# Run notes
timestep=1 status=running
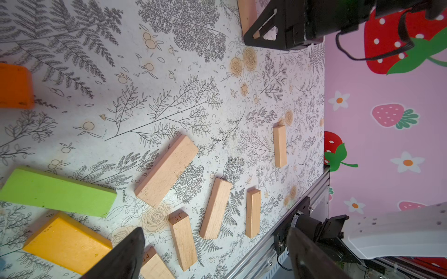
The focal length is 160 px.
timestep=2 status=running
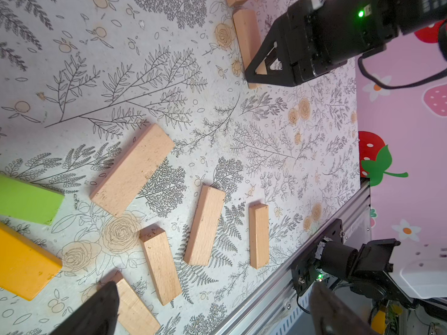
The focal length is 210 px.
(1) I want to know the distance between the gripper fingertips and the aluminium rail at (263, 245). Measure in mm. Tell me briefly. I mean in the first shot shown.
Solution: 348 millimeters.
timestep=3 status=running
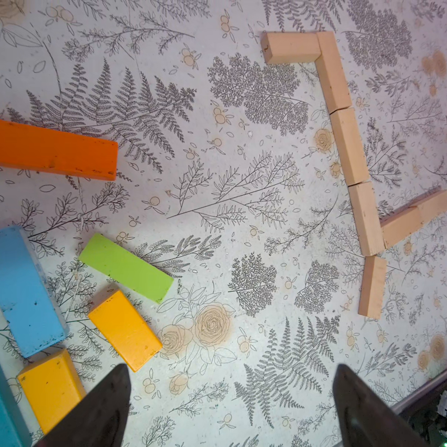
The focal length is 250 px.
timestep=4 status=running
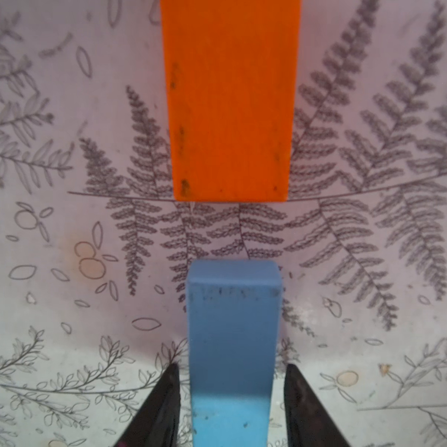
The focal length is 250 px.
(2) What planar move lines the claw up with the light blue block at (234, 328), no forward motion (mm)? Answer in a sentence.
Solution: 0 millimeters to the left and 31 millimeters up should do it.
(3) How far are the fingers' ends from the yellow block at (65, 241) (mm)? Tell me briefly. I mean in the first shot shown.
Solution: My estimate: 148 millimeters.
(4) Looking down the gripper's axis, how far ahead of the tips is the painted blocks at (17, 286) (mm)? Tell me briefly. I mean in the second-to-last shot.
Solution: Something like 81 millimeters.
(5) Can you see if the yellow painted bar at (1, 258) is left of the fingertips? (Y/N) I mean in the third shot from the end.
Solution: Y.
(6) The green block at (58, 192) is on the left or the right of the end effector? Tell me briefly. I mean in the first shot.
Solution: Left!
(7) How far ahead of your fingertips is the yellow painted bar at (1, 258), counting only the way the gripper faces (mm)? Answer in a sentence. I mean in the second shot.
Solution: It's 43 millimeters.
